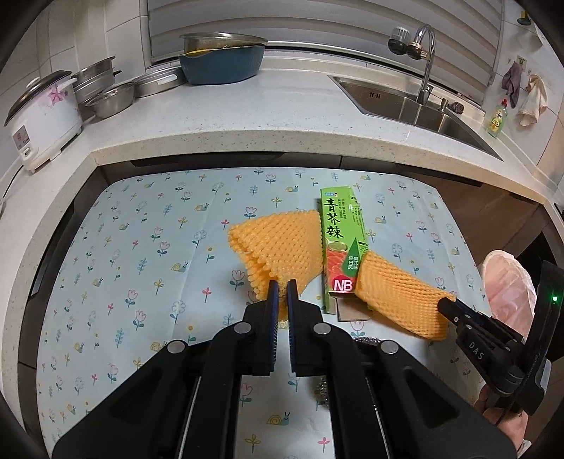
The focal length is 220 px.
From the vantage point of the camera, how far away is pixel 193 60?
1.387 feet

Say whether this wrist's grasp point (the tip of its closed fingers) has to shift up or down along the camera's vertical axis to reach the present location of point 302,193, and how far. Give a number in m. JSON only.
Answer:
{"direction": "up", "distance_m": 0.087}

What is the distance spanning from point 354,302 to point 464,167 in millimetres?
398

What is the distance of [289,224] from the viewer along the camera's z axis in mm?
169

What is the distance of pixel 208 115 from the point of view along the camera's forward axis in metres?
0.342

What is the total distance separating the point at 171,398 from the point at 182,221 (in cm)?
26.5

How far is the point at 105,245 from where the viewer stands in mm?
245

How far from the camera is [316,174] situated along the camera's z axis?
1.129ft

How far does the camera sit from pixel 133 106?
44.1cm

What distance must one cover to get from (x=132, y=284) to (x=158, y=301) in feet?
0.156

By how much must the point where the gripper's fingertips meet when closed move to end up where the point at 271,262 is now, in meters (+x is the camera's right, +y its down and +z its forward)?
(-0.008, -0.012, 0.016)

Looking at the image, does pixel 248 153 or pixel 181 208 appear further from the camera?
pixel 248 153

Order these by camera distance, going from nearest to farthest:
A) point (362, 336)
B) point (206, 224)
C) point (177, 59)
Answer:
1. point (362, 336)
2. point (206, 224)
3. point (177, 59)

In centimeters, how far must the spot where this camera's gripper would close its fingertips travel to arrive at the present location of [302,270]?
3.1

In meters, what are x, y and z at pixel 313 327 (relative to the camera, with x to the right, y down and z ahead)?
(0.012, 0.037, 0.075)

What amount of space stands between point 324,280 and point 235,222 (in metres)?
0.134

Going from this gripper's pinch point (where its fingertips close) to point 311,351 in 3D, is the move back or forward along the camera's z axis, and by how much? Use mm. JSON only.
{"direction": "back", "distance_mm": 64}

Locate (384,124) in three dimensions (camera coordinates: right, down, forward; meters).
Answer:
(0.201, -0.207, 0.359)

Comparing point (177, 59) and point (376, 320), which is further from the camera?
point (177, 59)

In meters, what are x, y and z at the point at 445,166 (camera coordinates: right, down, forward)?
(0.328, -0.127, 0.336)

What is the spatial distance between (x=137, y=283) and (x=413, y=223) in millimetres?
386

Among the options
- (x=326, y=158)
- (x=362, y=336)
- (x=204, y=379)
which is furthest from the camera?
(x=326, y=158)

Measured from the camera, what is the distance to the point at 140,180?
33.9cm

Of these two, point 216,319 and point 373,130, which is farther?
point 373,130

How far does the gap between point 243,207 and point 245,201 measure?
12 mm

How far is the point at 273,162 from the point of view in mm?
357

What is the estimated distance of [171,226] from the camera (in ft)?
0.888
